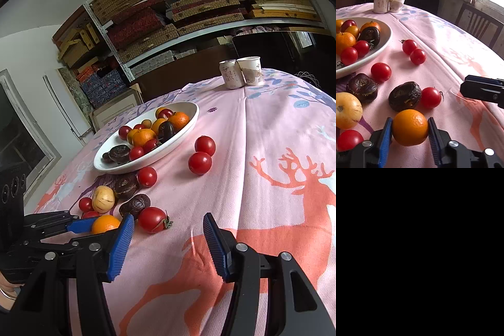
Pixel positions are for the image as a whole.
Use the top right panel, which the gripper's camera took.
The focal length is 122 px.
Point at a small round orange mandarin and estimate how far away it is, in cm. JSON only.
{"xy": [410, 127], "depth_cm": 10.2}
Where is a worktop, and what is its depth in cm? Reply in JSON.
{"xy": [451, 56], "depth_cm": 26.3}
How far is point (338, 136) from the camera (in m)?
0.118
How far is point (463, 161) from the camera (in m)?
0.058
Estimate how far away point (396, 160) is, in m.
0.113
